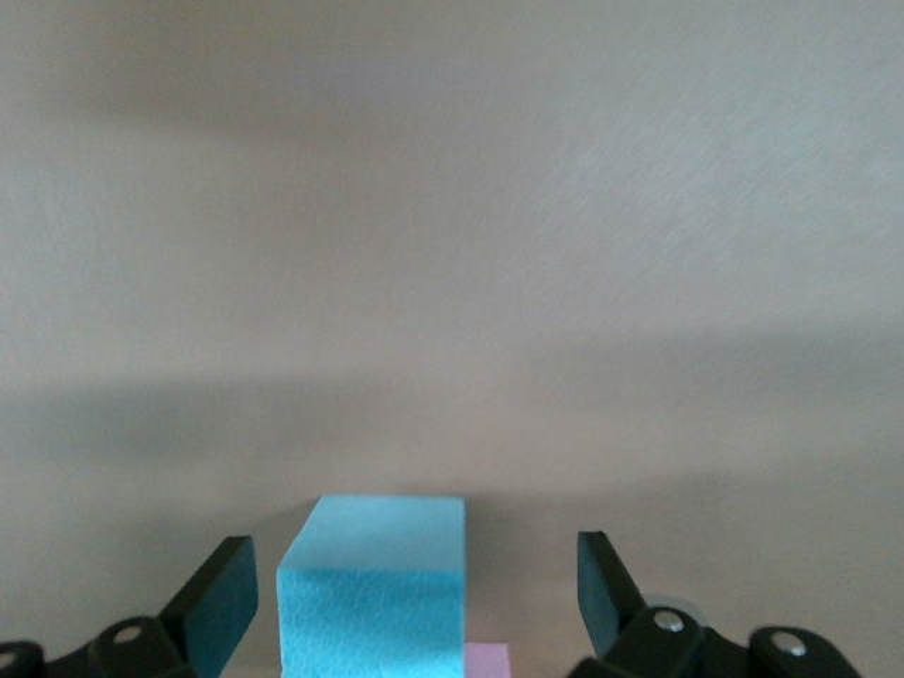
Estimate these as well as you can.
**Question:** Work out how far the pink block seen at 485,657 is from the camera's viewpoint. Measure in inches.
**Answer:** around 8.9 inches

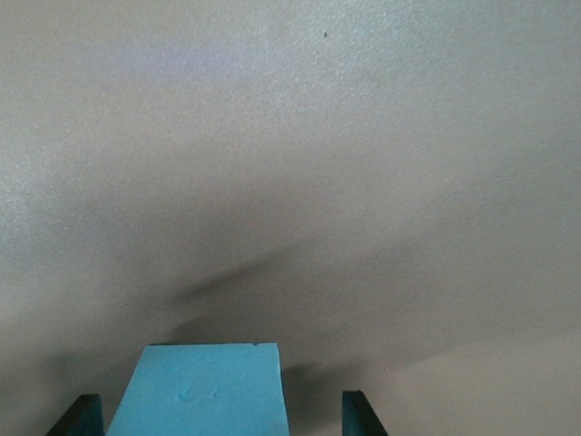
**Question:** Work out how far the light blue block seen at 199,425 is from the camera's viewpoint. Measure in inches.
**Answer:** around 5.1 inches

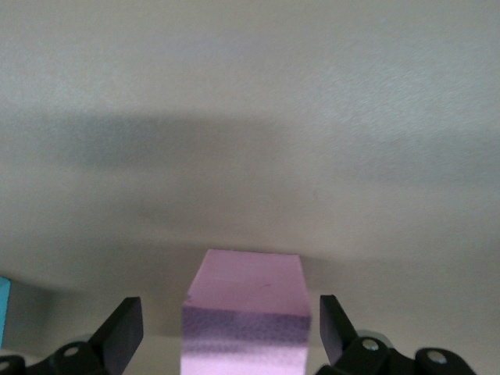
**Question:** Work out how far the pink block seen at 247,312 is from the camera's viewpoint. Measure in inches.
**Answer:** around 5.4 inches

